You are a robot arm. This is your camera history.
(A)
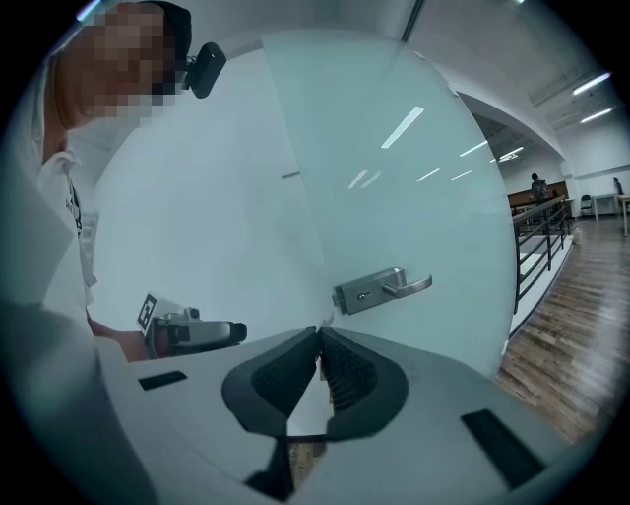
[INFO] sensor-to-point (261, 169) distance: 421 millimetres.
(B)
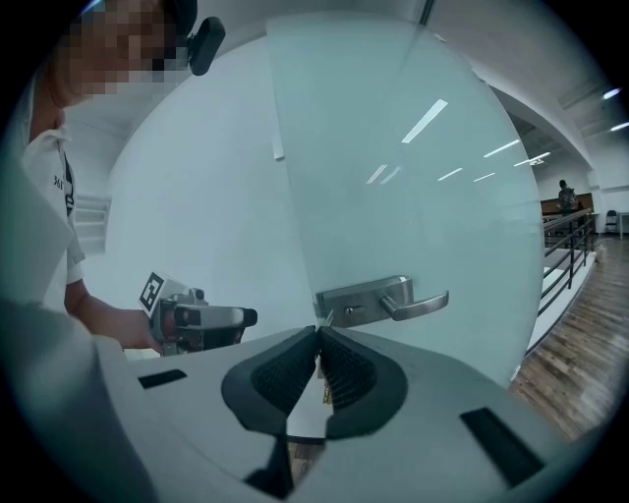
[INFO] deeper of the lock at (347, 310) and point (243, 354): The lock at (347, 310).
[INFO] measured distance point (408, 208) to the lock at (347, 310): 221 millimetres.
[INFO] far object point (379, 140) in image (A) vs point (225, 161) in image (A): Point (225, 161) in image (A).
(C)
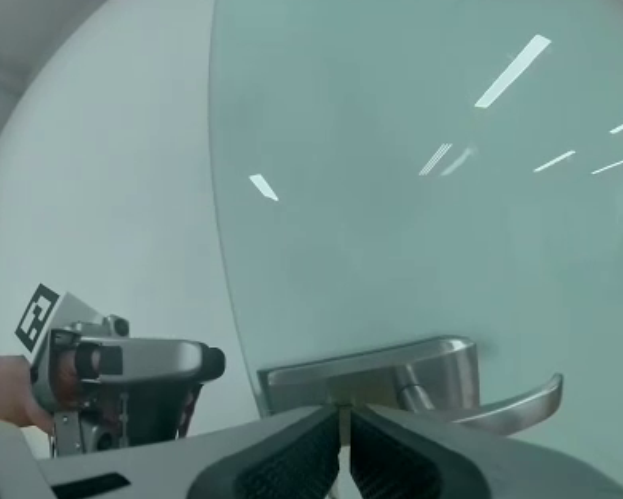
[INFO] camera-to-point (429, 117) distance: 186 millimetres.
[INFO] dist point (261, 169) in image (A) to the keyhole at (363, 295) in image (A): 472 millimetres.
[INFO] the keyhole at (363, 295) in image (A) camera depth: 327 millimetres.
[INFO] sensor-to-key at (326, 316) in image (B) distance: 246 millimetres.
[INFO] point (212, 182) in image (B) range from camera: 371 millimetres.
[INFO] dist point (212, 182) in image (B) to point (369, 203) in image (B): 442 millimetres.
